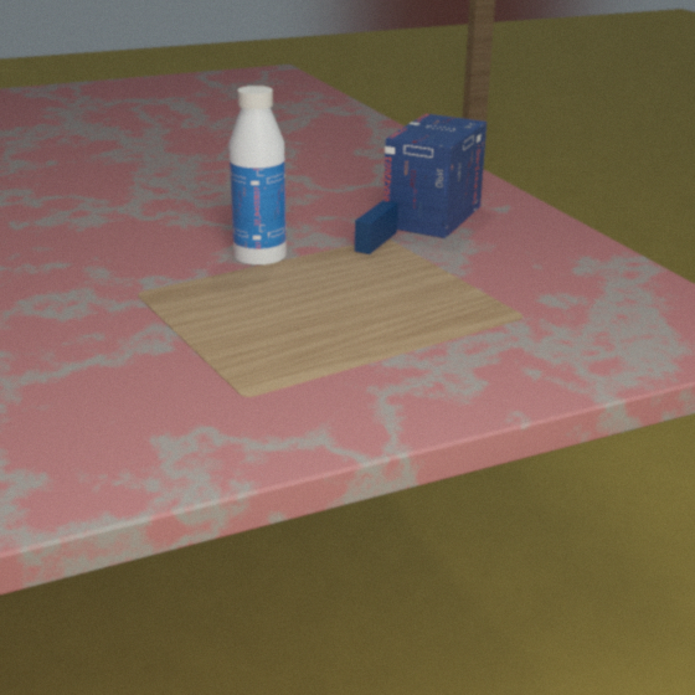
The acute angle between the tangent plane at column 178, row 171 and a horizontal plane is 0 deg.
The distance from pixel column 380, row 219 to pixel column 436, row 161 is 7.8 centimeters.
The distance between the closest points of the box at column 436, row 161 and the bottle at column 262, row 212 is 11.6 centimeters.
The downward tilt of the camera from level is 27 deg.
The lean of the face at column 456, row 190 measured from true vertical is 0 deg.
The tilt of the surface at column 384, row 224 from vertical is 0 deg.
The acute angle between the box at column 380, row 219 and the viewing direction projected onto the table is 25 deg.
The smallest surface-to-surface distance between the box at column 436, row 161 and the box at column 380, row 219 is 1.0 centimeters.
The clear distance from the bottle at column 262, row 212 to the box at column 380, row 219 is 6.5 centimeters.
